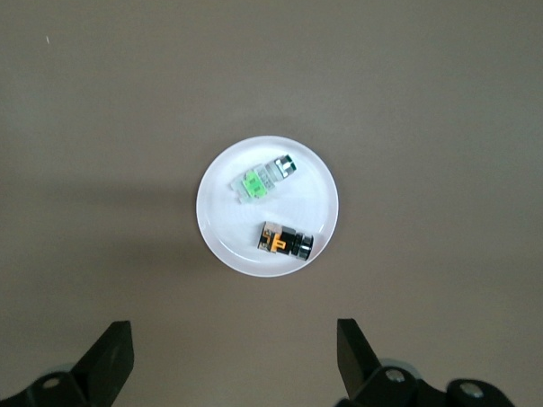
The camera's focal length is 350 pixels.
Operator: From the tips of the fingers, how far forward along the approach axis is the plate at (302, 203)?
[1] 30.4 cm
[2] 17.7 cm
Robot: [1] 30.4 cm
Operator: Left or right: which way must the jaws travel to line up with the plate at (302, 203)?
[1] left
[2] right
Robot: [2] right
